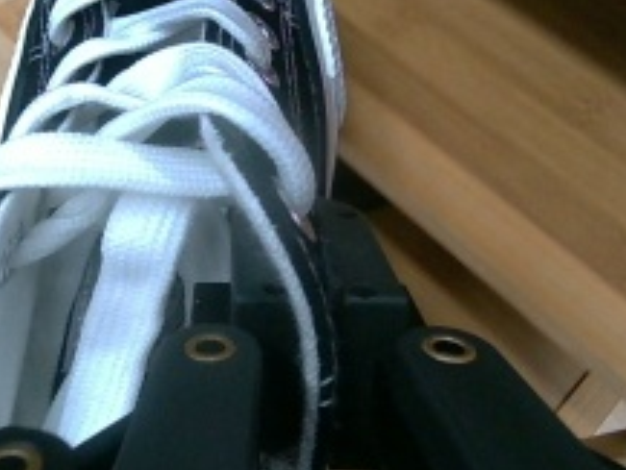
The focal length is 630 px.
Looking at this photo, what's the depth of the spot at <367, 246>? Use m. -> About 0.097 m
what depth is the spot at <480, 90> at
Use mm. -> About 217 mm
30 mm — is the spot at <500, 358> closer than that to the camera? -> No
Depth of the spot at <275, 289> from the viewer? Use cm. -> About 8.5 cm
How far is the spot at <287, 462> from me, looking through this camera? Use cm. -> About 8.5 cm
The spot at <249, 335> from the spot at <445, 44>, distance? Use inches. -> About 6.9 in
